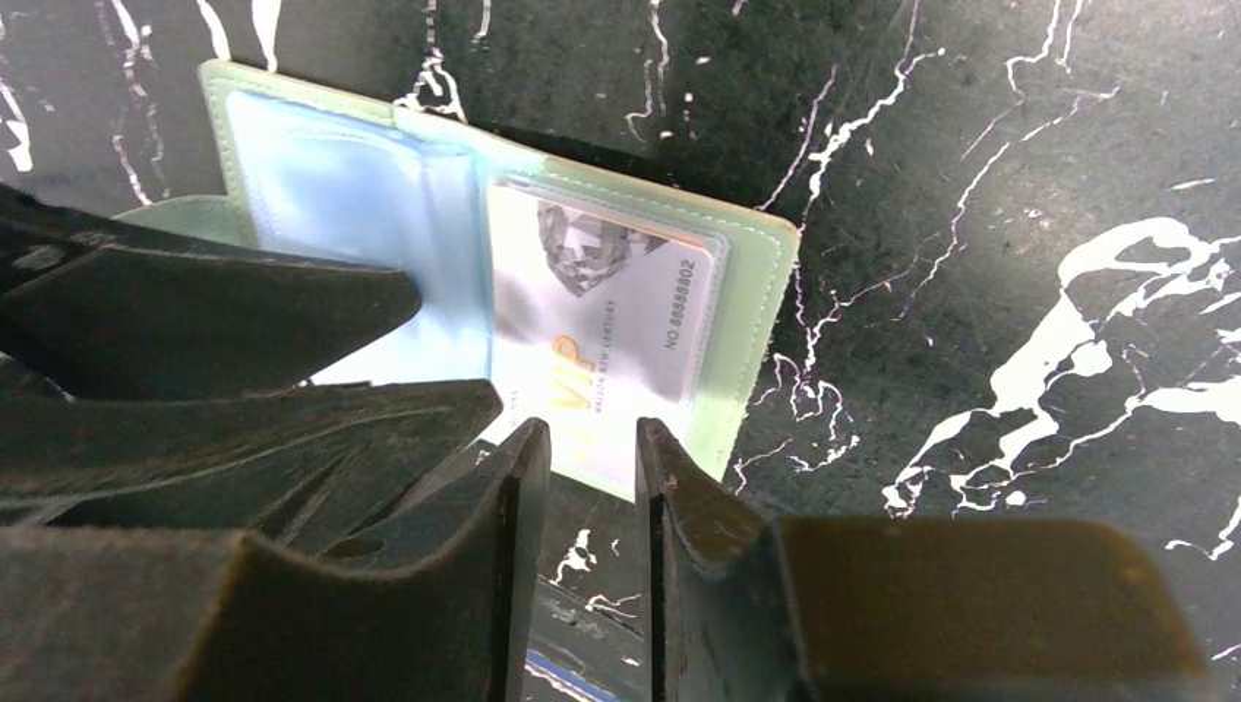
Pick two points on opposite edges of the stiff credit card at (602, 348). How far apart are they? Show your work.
Actual size: about 5.7 cm
Endpoints: (495, 325), (698, 370)
Apparent size = sqrt((698 - 495)^2 + (370 - 325)^2) = 208 px
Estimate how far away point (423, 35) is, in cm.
14.1
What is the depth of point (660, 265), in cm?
14.8
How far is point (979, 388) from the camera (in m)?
0.144
